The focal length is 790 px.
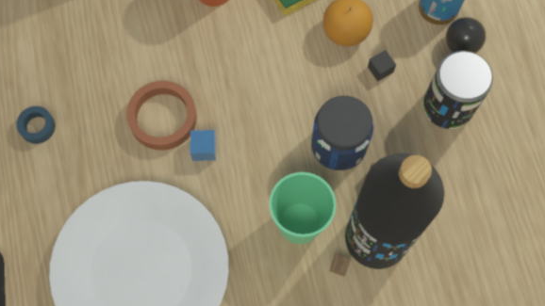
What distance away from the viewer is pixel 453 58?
106.7 centimetres

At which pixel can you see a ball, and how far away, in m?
(466, 35), 1.141 m

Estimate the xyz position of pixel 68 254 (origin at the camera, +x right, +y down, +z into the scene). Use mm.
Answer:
(-279, 139, 1074)

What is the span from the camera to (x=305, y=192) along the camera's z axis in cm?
107.5

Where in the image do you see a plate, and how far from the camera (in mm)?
(139, 270), 1080 mm

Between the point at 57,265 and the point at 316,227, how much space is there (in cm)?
35.7

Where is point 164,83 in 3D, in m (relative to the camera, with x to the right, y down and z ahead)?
(-0.157, -0.102, 1.148)

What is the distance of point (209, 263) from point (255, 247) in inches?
2.65

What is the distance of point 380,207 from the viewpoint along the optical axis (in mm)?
860

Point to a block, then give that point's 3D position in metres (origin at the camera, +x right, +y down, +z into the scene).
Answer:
(381, 65), at (0.157, -0.127, 1.154)

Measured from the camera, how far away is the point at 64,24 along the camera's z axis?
3.957 feet

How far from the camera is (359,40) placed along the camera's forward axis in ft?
3.788

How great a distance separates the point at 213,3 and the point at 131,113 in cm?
21.7

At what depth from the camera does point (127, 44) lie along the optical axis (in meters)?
1.195

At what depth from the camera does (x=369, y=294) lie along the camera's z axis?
107.6cm

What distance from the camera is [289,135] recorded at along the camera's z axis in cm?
114.9
